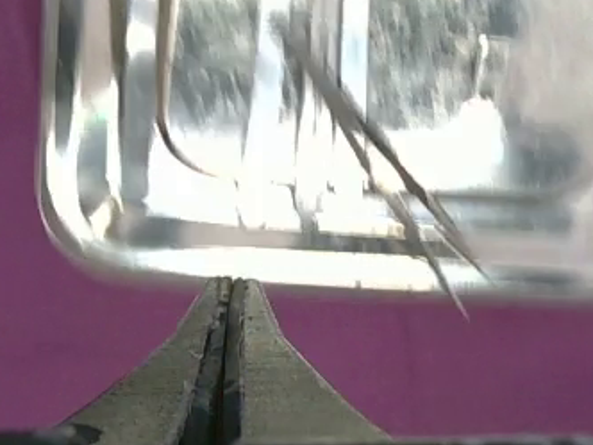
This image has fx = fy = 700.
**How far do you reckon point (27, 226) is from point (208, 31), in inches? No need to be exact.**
4 inches

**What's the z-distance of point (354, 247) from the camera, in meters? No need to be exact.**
0.26 meters

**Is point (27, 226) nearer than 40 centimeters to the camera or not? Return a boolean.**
True

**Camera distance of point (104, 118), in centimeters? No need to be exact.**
23 centimeters

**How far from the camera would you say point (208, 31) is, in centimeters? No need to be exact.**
22 centimeters

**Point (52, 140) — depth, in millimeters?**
229 millimeters

